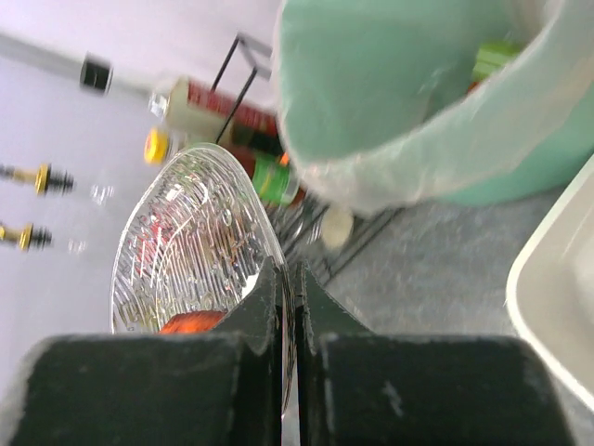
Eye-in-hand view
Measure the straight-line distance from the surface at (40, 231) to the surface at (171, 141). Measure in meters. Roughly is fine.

About 0.30 m, straight-line.

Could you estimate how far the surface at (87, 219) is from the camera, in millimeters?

713 mm.

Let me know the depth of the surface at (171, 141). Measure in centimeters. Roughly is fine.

That's 35 cm.

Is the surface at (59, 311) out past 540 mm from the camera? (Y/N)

Y

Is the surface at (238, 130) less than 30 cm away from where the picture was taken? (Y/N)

N

